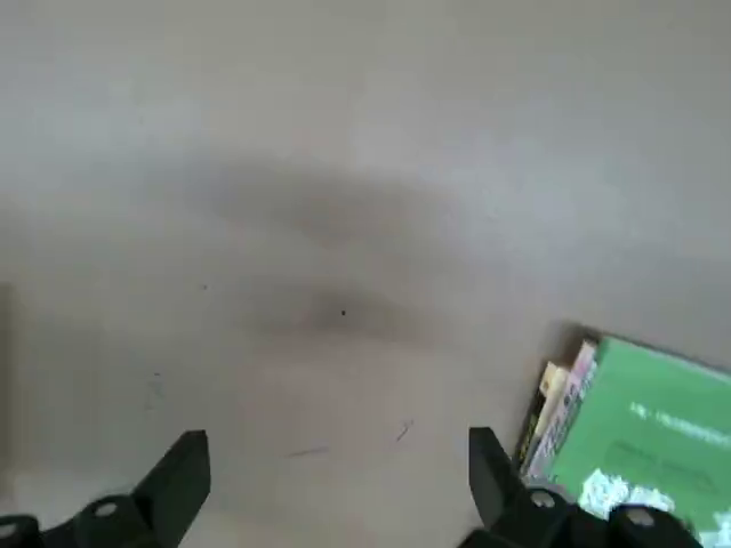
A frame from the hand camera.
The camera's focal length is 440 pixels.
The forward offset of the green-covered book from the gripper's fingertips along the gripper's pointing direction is 99 mm.
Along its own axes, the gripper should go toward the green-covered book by 175 mm right and 55 mm down.
